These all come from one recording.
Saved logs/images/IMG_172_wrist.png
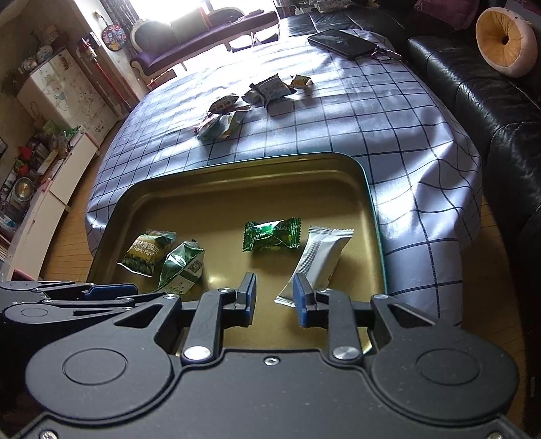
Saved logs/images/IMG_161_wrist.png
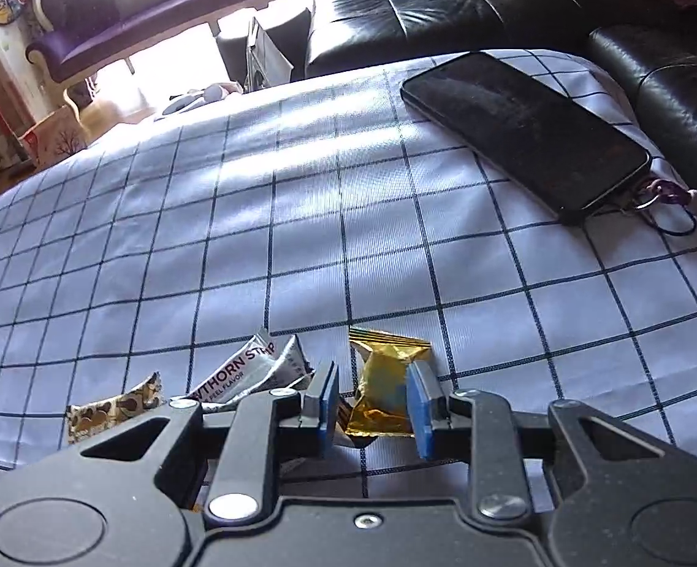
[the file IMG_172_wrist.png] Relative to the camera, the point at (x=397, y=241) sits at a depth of nineteen centimetres.
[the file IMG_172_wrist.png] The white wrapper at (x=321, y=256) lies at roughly twenty centimetres from the camera.
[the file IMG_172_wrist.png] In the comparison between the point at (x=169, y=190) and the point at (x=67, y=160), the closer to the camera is the point at (x=169, y=190).
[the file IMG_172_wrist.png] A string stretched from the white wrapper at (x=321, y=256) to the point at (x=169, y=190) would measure twenty-three centimetres.
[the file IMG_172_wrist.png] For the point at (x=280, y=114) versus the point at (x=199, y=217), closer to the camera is the point at (x=199, y=217).
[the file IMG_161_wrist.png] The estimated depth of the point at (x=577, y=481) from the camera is six centimetres.
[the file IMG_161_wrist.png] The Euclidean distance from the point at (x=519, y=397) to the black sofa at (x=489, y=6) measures one hundred seventeen centimetres.
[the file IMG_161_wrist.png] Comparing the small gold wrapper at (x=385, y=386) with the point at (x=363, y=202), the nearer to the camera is the small gold wrapper at (x=385, y=386).
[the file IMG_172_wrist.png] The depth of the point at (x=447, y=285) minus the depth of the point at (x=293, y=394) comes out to eleven centimetres.
